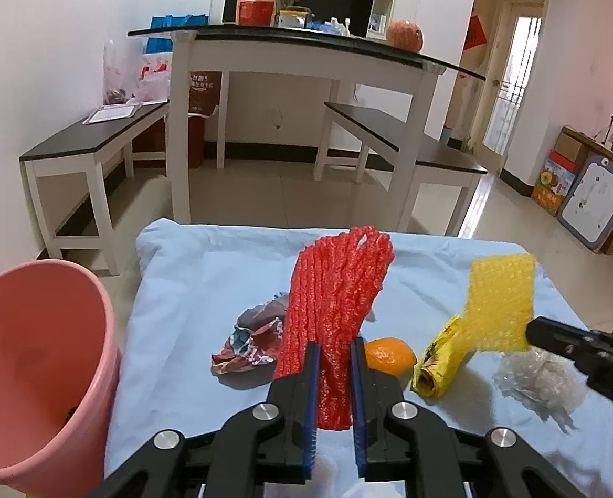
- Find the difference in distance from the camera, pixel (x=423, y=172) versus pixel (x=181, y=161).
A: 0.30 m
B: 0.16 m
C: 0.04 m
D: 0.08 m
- B
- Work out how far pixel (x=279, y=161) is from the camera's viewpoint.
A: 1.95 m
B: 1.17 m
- A
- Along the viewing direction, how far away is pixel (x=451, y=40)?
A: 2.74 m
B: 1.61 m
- B
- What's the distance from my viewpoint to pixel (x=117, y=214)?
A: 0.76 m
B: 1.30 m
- B
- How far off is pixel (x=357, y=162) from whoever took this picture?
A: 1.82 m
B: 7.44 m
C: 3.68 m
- A
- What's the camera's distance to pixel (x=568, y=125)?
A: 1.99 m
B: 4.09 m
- A
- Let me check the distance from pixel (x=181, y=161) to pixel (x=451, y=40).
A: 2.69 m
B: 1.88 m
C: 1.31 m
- B
